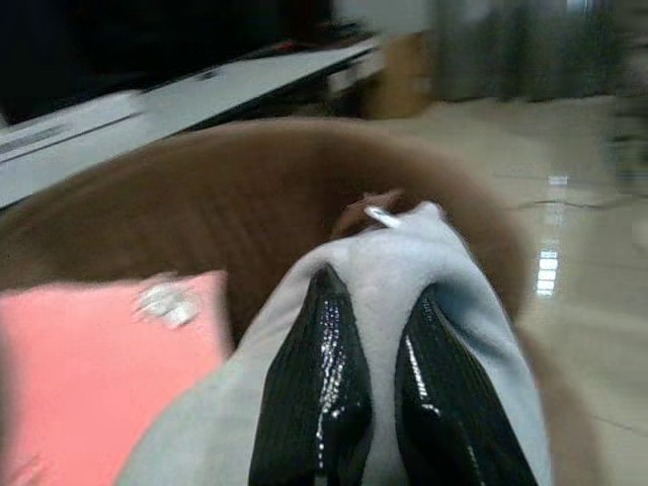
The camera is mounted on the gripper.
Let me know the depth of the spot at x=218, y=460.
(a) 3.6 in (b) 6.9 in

(a)

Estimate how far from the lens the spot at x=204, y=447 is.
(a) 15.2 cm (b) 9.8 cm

(b)

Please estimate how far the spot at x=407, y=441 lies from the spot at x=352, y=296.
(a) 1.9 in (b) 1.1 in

(b)

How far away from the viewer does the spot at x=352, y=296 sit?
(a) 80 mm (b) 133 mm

(a)

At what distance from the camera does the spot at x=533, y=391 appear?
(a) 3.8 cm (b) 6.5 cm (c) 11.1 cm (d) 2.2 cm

(c)

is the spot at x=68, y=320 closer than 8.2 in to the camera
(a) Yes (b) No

(b)

